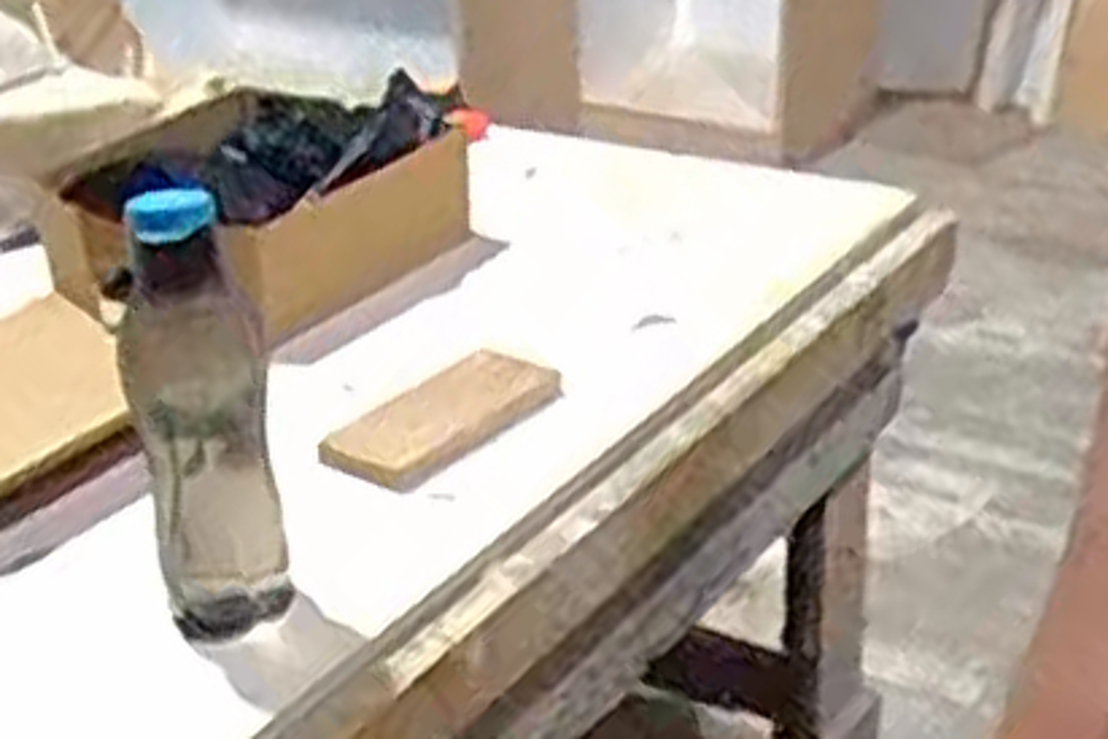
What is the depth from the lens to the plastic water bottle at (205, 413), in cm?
92.4
